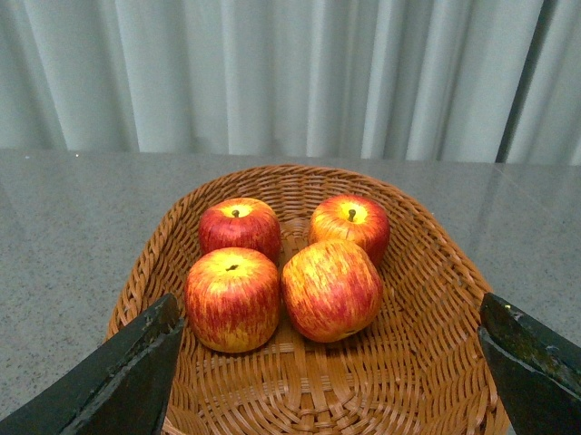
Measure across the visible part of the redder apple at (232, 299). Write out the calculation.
Actual size ≈ 7.1 cm
Edge pixels: (232, 247), (232, 352)
Size in pixels = 352 - 247 = 105 px
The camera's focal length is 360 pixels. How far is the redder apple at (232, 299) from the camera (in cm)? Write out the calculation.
Distance from the camera = focal length · actual size / size in pixels = 360 · 7.1 / 105 = 24.3 cm
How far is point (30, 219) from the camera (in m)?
0.439
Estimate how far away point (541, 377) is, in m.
0.075
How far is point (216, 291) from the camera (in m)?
0.229
